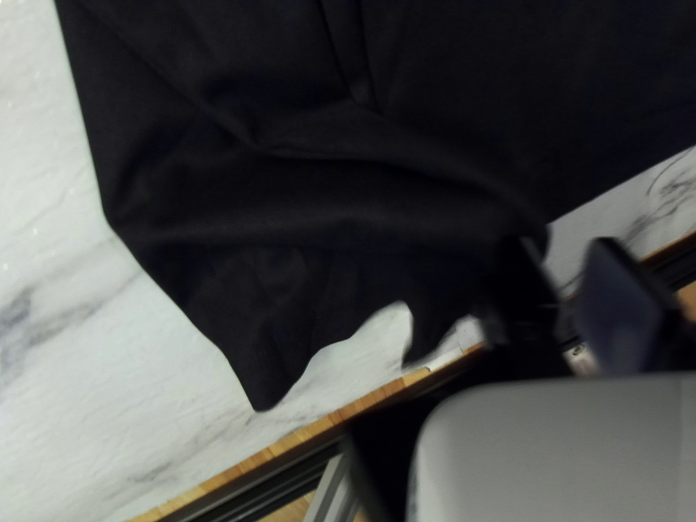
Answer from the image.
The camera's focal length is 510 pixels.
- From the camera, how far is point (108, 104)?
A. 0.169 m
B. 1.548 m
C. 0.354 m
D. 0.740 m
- A
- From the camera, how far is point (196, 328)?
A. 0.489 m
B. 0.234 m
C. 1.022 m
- B
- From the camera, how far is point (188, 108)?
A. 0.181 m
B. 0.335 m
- A
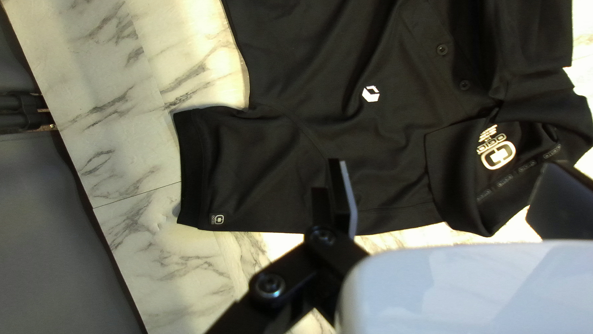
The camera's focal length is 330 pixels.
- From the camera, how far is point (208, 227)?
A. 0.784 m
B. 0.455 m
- B
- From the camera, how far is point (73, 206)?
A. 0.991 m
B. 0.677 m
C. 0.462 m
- C
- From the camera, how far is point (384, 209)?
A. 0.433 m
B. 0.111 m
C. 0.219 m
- A
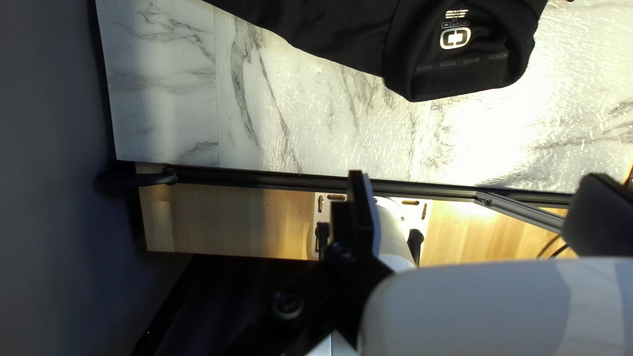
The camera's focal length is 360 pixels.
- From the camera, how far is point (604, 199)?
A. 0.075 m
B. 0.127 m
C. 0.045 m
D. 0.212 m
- B
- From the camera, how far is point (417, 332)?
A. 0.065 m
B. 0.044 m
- A
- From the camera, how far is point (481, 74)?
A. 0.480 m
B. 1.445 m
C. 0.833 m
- A
